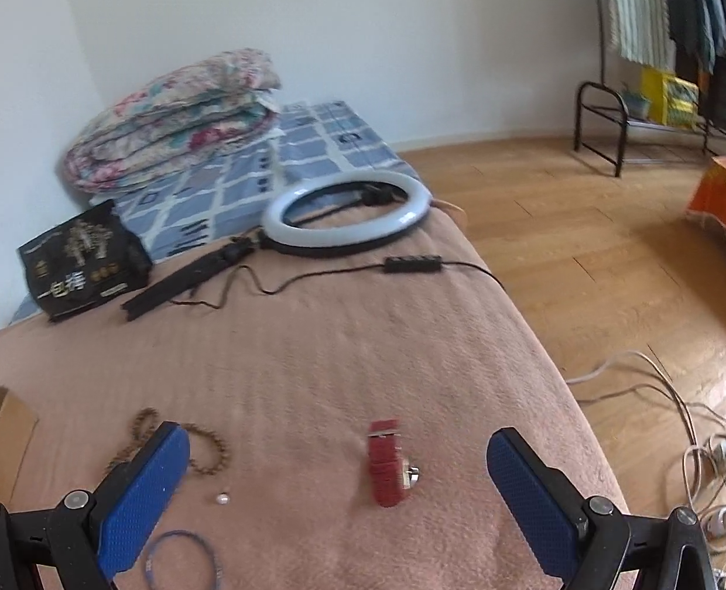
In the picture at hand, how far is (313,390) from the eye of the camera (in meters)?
0.310

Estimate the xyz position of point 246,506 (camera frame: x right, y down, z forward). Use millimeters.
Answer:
(-88, 162, 233)

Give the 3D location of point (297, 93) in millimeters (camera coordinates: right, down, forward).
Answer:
(-262, -863, 1342)

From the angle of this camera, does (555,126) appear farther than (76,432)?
Yes

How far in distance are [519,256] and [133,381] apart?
0.930 m

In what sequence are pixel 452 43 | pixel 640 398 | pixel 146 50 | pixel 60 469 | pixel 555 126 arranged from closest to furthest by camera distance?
pixel 60 469 → pixel 640 398 → pixel 146 50 → pixel 452 43 → pixel 555 126

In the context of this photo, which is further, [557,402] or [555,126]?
[555,126]

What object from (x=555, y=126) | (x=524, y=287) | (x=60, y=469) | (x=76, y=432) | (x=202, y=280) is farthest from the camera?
(x=555, y=126)

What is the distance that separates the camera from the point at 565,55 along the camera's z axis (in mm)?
1328

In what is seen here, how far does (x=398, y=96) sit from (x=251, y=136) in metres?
0.770

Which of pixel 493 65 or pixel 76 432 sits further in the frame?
pixel 493 65

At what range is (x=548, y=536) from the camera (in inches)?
2.49

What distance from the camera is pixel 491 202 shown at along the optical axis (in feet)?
3.794

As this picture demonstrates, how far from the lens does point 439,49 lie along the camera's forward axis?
4.281 feet

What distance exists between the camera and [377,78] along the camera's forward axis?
1362mm

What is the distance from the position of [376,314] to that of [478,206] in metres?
0.920

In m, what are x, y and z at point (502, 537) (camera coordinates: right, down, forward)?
(0.100, 0.163, 0.192)

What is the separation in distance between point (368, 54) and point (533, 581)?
1655 mm

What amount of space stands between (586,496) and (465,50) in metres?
1.713

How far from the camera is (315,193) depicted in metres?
0.607

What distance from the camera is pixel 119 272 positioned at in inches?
18.15

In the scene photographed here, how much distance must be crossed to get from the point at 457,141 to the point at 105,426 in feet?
5.770

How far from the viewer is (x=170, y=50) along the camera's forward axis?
1.072 meters
